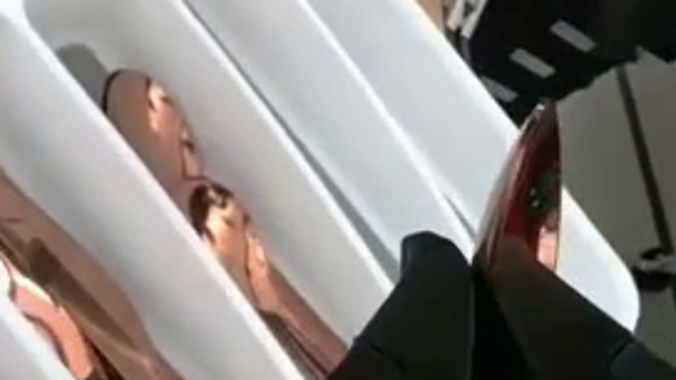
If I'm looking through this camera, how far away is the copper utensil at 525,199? about 10.4 centimetres
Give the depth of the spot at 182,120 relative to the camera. about 29.9 centimetres
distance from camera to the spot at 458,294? about 8.4 centimetres
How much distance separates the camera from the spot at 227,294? about 25.7 centimetres
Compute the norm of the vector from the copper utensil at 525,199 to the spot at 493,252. about 1.2 centimetres
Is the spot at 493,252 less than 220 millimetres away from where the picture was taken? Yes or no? yes
